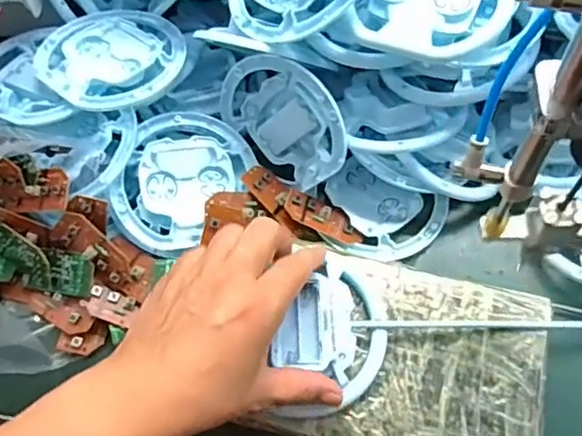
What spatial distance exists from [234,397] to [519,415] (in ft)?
0.587

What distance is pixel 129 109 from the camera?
43.3 centimetres

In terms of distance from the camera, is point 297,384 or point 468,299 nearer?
point 297,384

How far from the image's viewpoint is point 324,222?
17.04 inches

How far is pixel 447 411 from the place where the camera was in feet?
1.226

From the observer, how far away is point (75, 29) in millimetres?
445

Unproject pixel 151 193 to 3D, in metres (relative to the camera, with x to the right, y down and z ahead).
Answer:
(-0.099, -0.018, 0.430)

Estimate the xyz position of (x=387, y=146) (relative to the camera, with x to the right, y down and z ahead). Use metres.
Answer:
(0.064, -0.047, 0.398)

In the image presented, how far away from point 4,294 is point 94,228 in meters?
0.092

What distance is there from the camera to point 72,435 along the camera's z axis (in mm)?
284

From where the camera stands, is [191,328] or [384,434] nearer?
[191,328]

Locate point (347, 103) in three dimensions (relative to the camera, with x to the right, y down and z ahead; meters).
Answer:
(0.040, -0.081, 0.423)

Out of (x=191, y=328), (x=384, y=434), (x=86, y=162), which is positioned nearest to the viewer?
(x=191, y=328)

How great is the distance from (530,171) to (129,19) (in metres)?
0.323

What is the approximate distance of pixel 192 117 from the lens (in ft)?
1.489

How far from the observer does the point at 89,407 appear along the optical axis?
291mm

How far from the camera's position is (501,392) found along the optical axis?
0.378 meters

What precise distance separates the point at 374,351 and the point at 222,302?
0.377 feet

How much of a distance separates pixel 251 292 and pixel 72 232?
0.159 m

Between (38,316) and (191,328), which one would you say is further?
(38,316)

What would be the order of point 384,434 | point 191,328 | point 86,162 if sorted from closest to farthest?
point 191,328 < point 384,434 < point 86,162

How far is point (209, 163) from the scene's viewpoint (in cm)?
44.3

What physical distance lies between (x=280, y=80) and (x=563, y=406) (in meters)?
0.290
